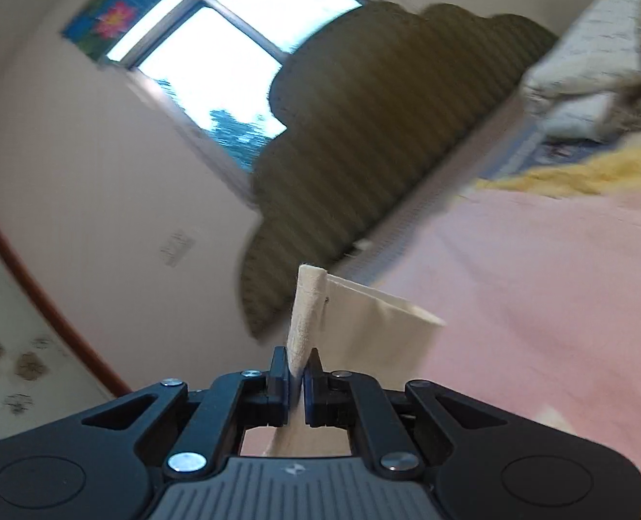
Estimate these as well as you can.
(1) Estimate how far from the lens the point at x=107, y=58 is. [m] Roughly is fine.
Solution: 1.4
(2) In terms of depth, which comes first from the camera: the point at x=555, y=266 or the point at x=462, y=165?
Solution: point at x=555, y=266
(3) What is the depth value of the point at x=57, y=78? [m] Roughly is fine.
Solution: 1.4
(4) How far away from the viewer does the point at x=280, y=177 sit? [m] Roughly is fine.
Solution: 1.4
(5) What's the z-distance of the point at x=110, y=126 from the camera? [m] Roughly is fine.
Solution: 1.4
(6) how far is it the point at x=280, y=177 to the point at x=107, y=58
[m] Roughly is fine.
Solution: 1.1
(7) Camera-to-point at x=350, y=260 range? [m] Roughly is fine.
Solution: 1.3
